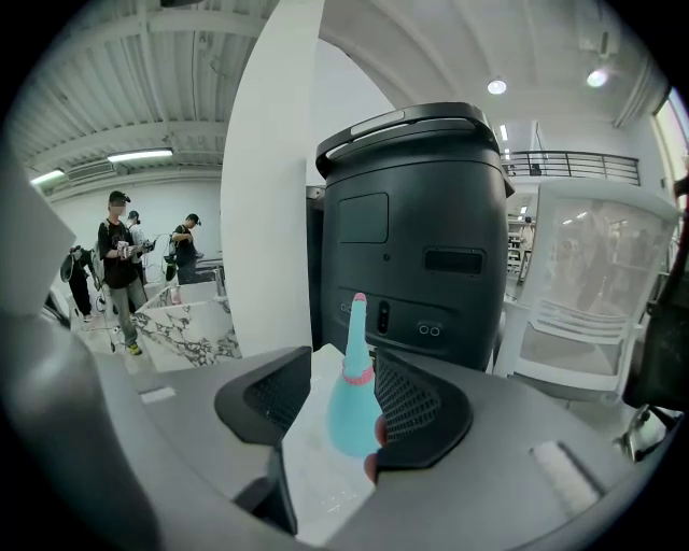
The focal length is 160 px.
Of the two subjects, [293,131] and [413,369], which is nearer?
[413,369]

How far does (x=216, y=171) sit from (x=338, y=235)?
422.4 cm

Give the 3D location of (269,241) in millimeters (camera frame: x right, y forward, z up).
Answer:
(-207, 418, 80)

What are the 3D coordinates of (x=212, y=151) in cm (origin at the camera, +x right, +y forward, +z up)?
(-260.9, 221.2, 235.8)

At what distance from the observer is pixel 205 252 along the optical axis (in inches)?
114.51

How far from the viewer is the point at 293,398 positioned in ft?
0.23

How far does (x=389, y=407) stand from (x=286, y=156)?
1.839 feet

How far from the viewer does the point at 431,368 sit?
0.06 m

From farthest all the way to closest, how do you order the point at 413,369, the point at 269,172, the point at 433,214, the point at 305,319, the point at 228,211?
the point at 305,319, the point at 269,172, the point at 228,211, the point at 433,214, the point at 413,369

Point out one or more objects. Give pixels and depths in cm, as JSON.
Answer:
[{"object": "teal spray bottle", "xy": [350, 414], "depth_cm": 12.9}]

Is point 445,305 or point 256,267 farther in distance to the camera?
point 256,267

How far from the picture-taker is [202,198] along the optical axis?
2746mm

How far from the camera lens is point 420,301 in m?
0.34

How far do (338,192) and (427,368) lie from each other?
47.3 centimetres

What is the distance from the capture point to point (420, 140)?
28.7 centimetres

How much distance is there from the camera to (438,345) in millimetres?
326

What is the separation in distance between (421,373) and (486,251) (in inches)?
13.09

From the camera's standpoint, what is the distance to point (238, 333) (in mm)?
390
